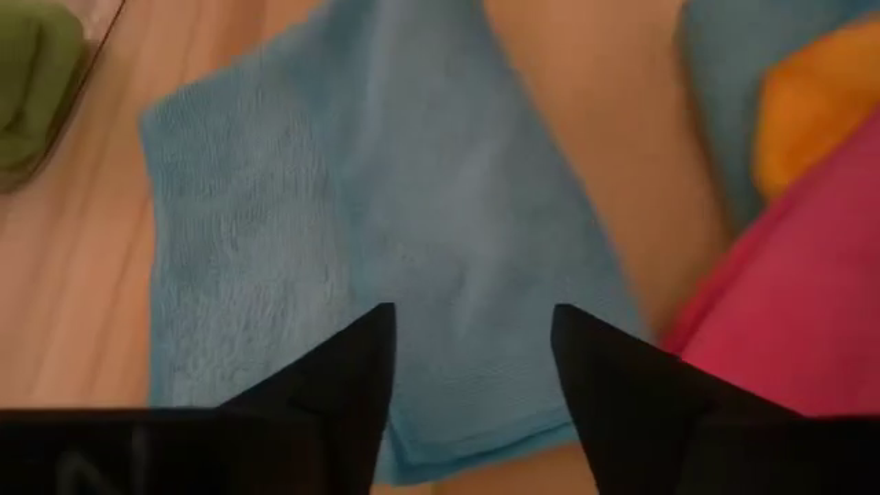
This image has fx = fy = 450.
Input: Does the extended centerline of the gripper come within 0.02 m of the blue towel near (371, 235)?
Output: Nope
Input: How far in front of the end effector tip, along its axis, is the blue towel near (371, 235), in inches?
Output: 3.3
